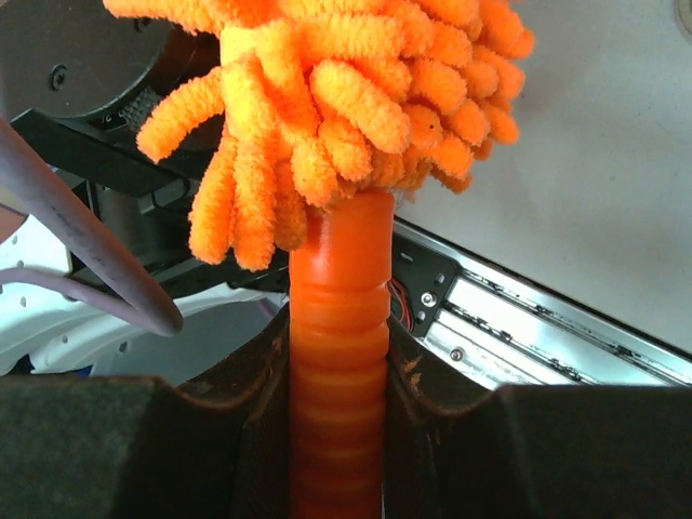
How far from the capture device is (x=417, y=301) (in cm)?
35.9

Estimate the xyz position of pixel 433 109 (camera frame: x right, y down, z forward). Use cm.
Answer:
(1.8, -3.2, 8.9)

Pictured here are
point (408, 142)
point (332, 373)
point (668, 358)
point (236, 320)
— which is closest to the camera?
point (408, 142)

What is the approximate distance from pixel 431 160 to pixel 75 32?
8.9cm

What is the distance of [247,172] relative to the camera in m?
0.081

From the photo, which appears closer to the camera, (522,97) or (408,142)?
(408,142)

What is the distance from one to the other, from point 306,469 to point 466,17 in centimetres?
10.5

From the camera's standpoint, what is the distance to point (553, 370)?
12.36 inches

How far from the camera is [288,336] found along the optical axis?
0.361ft

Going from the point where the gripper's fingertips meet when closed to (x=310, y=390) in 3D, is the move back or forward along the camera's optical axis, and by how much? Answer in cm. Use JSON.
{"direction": "back", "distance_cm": 5.1}

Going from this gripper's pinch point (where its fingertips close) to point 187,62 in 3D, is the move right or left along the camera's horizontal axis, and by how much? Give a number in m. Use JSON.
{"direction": "left", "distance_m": 0.035}

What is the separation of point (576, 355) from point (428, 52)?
0.288 meters

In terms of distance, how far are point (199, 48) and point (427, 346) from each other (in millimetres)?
302

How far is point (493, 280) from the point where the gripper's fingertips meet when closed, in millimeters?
222

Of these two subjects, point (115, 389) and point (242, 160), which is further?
point (242, 160)

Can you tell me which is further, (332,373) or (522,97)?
(522,97)

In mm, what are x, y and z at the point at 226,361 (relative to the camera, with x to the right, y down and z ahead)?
(-26, 21, 93)

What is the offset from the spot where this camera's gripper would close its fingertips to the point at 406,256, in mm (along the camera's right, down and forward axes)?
(54, -24, 217)

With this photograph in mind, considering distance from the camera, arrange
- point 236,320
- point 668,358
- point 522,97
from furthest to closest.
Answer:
point 236,320
point 522,97
point 668,358

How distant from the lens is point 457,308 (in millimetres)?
352

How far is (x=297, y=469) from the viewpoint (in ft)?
0.335

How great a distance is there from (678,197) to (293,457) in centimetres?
30.8

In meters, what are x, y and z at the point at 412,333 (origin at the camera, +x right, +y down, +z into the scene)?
(0.057, 0.058, 0.359)

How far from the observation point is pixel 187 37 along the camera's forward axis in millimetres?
95

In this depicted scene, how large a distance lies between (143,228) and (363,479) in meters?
0.136

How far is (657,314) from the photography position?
0.929 ft

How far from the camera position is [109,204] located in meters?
0.184
